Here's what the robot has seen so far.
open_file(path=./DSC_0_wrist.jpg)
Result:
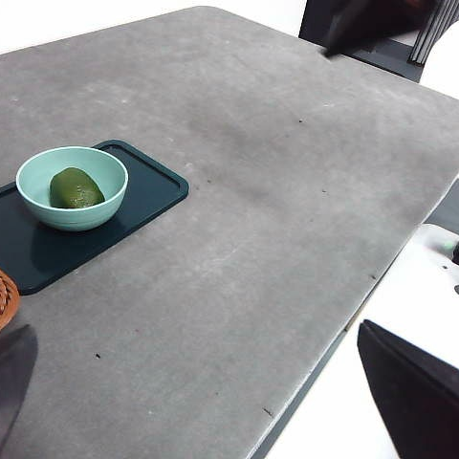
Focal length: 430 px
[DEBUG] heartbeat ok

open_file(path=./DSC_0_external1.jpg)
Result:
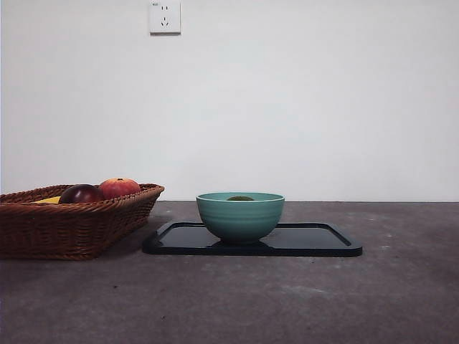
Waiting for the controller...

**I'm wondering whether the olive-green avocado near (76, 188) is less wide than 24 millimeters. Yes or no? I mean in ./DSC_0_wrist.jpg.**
No

